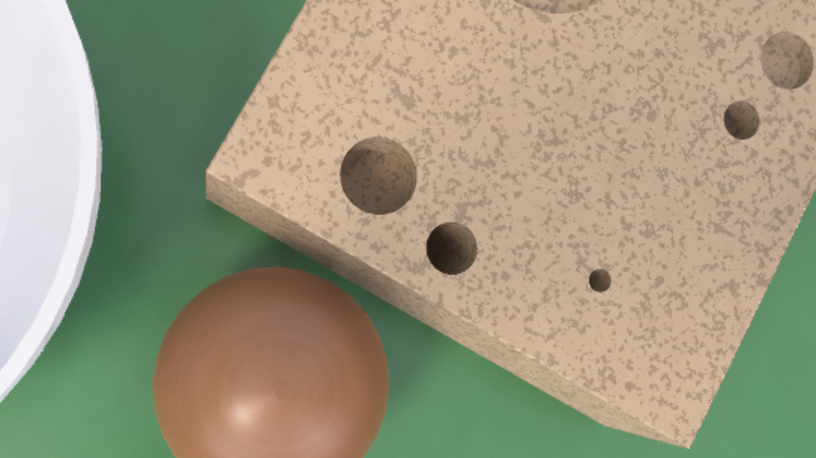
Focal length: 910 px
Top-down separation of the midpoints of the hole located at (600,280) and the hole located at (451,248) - 3.7 centimetres
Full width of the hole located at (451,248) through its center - 1.2 centimetres
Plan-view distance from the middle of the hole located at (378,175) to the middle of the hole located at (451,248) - 2.4 centimetres
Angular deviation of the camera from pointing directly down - 14°
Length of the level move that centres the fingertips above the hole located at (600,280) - 8.3 centimetres
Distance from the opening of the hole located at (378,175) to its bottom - 1.6 centimetres
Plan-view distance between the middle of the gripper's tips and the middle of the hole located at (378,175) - 6.9 centimetres
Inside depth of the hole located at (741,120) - 1.0 centimetres
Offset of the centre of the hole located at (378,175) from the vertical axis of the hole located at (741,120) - 9.3 centimetres
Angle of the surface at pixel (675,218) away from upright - 90°
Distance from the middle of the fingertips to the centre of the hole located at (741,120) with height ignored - 13.7 centimetres
